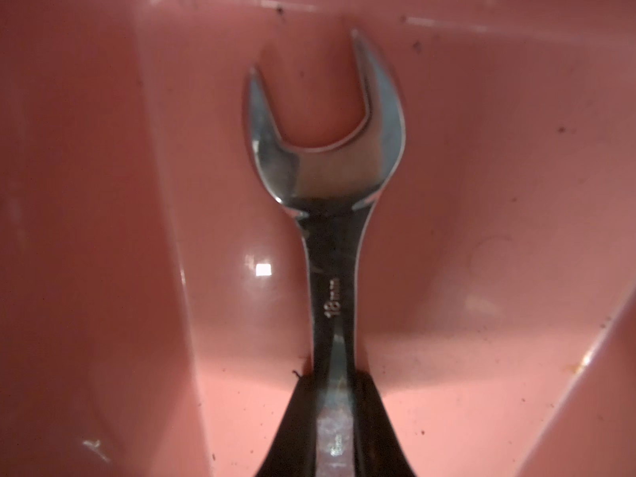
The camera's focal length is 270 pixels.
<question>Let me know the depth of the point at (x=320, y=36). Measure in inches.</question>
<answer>Approx. 2.1 in.</answer>
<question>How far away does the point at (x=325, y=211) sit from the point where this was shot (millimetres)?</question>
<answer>Approx. 66 mm.</answer>
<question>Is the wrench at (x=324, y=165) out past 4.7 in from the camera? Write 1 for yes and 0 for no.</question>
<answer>0</answer>
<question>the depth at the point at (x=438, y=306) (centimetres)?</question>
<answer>Approx. 7.8 cm.</answer>
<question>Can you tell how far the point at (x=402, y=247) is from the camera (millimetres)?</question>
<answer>Approx. 71 mm.</answer>
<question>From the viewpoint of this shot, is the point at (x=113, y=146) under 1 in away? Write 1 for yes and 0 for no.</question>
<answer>0</answer>
